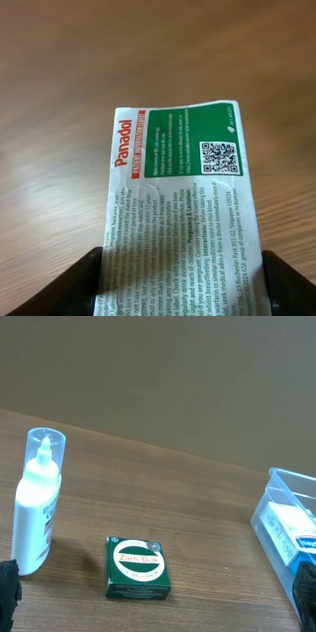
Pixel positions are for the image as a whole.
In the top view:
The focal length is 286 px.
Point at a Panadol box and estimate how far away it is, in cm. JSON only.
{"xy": [183, 211], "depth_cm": 9.1}
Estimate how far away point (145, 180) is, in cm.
9.7
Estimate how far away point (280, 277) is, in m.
0.073
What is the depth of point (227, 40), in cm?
18.8
